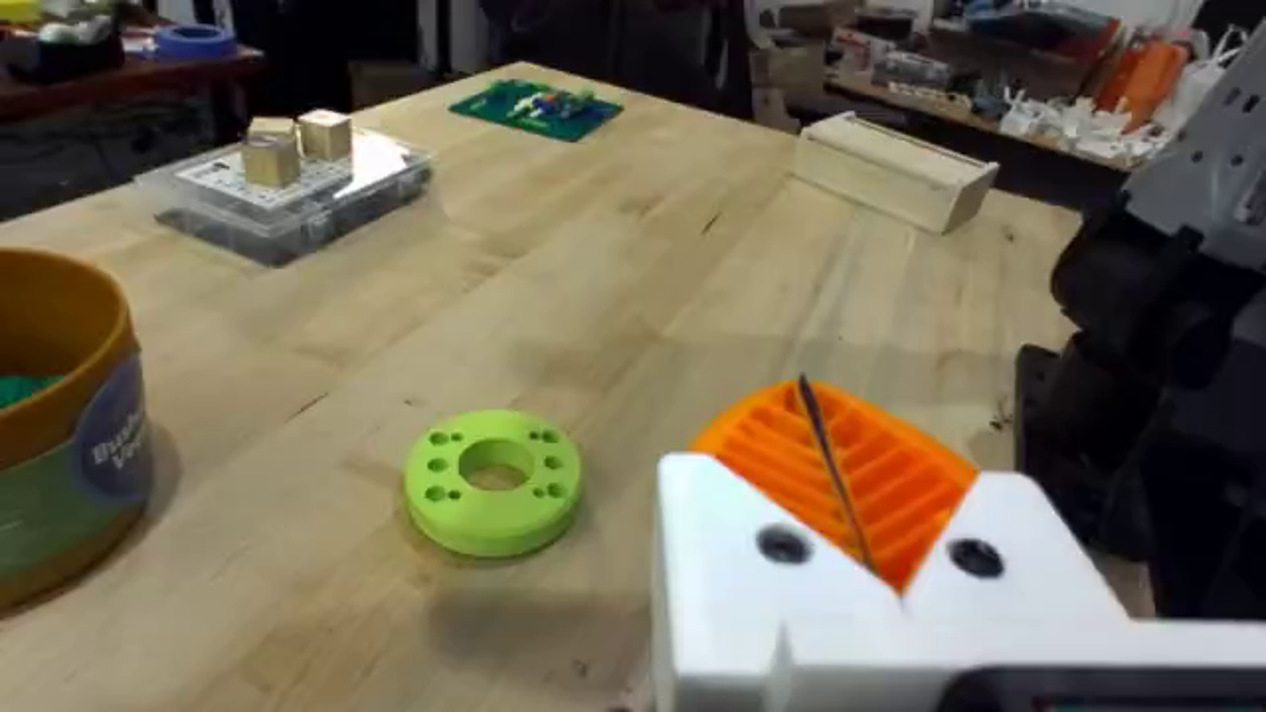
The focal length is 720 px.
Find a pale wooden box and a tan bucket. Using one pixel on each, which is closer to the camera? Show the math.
Pale wooden box: pixel (895, 167), depth: about 73.0 cm
Tan bucket: pixel (50, 445), depth: about 25.8 cm
Compare the depths: 25.8 < 73.0
Closer to the camera: tan bucket
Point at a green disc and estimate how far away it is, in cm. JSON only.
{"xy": [491, 475], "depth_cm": 37.5}
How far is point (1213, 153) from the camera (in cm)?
34.0
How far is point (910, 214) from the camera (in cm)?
73.4
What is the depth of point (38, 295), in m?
0.327
